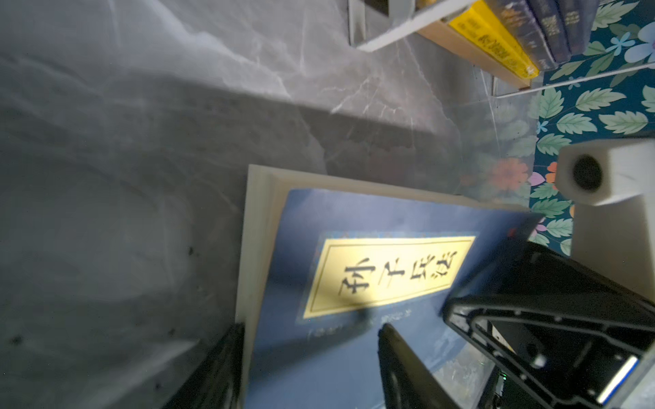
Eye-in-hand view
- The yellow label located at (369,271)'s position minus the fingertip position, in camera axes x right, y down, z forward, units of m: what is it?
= (0.021, -0.028, -0.008)
